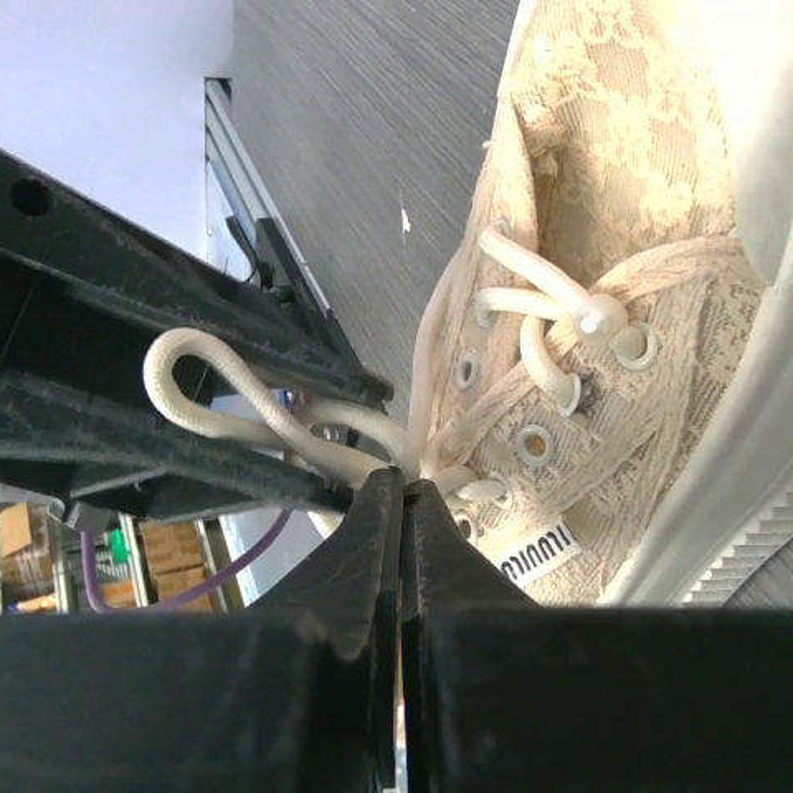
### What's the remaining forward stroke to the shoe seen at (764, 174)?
7 millimetres

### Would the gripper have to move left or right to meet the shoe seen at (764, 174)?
right

